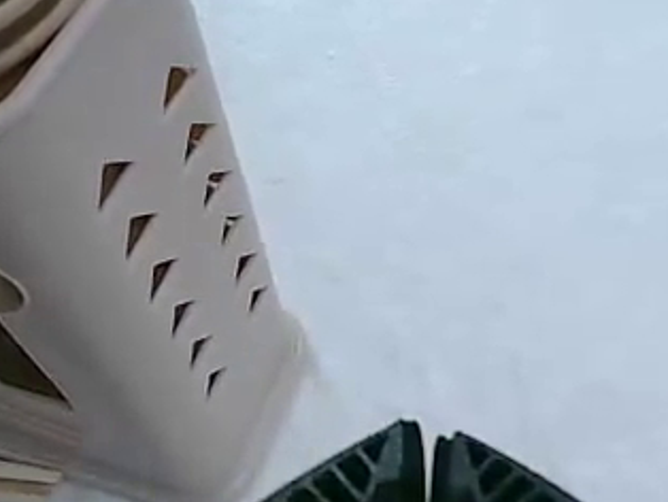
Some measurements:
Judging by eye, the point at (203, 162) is 0.211 m from the camera.
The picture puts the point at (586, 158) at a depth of 0.340 m.
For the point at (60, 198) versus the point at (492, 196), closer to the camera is the point at (60, 198).
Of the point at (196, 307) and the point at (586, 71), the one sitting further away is the point at (586, 71).
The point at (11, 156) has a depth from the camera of 0.162 m.
